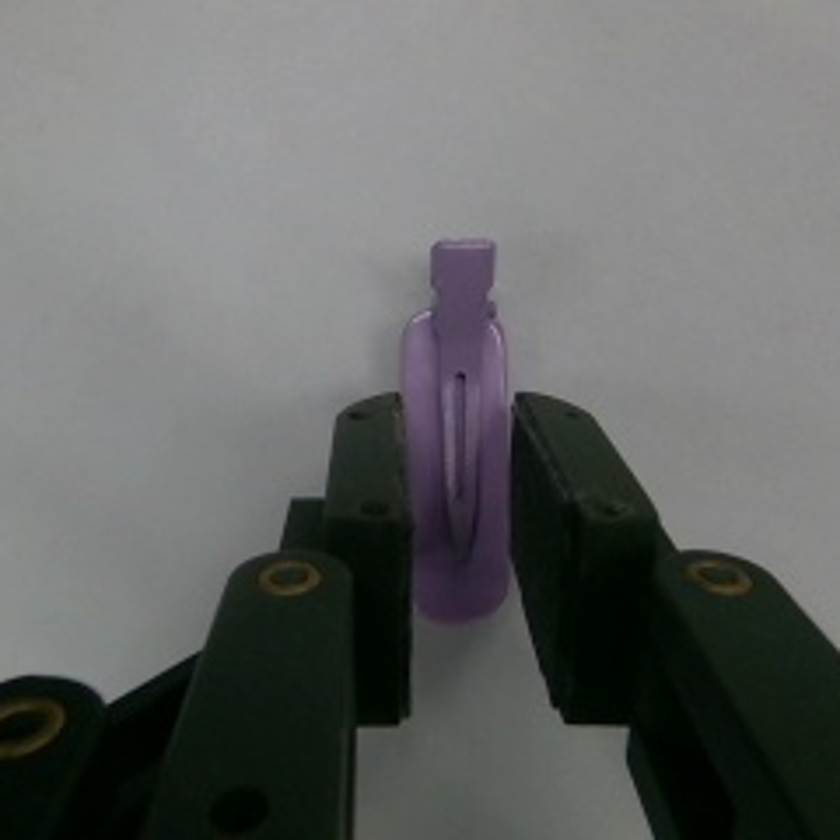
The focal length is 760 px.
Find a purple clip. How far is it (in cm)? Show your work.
Position in the image: (456, 418)
Edges: (446, 241), (468, 618)
Span in the image = sqrt((468 - 446)^2 + (618 - 241)^2) = 378 px
Actual span ≈ 4.6 cm
Distance from the camera = focal length * actual span / span in the image = 760 * 4.6 / 378 = 9.2 cm
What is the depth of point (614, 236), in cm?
11.6
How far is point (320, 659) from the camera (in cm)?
6.0
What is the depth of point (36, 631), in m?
0.12
